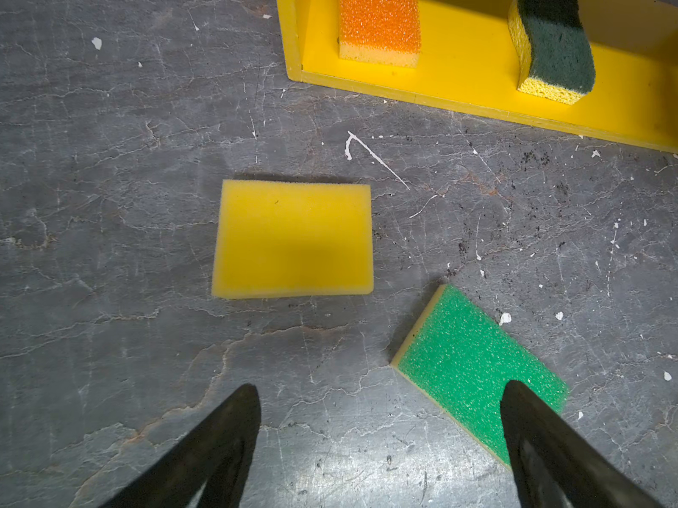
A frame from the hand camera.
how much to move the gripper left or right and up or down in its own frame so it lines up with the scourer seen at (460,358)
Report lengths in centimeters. right: 5.7 cm and down: 7.0 cm
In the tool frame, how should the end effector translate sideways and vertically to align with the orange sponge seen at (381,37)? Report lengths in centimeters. right: 0.3 cm and up: 12.4 cm
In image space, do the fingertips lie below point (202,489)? no
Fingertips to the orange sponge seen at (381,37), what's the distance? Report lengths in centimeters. roughly 25.4 cm
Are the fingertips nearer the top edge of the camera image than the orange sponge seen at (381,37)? no
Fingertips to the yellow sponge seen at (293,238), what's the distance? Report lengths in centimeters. roughly 11.9 cm
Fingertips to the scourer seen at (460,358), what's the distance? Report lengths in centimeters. roughly 12.1 cm
